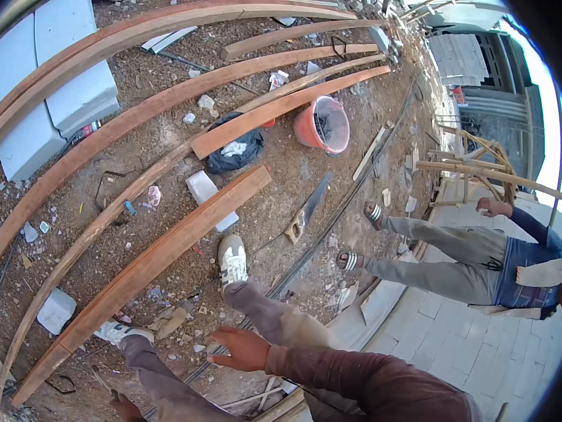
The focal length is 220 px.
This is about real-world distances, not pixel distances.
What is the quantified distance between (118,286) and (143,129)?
47.6cm

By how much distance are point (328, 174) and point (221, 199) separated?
2.153 ft

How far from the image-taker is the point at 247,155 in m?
0.718

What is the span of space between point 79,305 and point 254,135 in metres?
0.890

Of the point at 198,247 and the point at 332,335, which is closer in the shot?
the point at 198,247

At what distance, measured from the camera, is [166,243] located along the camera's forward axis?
522mm

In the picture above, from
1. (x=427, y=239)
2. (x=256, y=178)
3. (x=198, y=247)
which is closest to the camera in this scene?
(x=256, y=178)

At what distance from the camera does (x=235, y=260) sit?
757mm

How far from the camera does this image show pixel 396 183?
1687 mm

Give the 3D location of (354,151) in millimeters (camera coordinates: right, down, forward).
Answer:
(452, -366, 1230)

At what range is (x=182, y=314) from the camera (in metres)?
0.700

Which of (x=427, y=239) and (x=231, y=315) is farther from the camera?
(x=427, y=239)

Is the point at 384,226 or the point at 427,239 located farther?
the point at 384,226

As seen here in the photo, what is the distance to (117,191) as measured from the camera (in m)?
0.521

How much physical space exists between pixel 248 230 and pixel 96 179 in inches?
23.33

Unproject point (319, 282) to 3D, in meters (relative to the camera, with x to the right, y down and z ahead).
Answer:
(0.236, 0.415, 1.214)

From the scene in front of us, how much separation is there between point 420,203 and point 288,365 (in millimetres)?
2596

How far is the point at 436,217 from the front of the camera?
8.075ft

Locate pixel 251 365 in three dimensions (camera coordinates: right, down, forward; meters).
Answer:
(-0.045, 0.278, 0.317)

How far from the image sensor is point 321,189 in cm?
106.2

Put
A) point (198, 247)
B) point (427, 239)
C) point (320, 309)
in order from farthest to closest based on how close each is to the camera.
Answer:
point (320, 309)
point (427, 239)
point (198, 247)

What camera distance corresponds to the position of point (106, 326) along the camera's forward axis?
0.495 m

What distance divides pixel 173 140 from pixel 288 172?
0.486 meters
